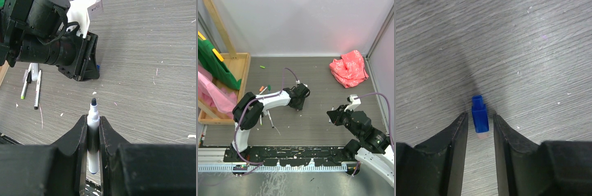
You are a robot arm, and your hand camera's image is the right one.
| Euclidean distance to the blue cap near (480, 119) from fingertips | 1.0 centimetres |
